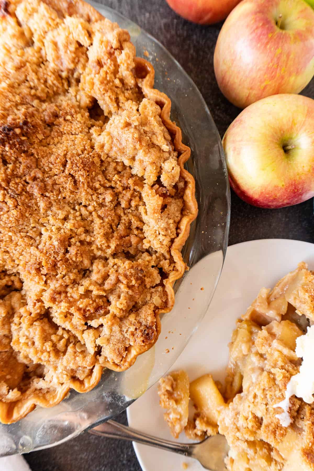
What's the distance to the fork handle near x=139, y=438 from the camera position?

Approx. 278 millimeters

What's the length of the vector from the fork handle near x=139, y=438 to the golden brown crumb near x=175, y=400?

Approx. 37 millimeters

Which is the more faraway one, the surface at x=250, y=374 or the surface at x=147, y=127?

The surface at x=250, y=374

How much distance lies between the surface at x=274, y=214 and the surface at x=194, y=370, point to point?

Approx. 136 millimeters

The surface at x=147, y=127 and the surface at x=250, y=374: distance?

Approx. 181 millimeters

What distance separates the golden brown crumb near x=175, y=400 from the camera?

Approx. 280 millimeters

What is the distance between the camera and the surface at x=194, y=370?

Approx. 293 millimeters

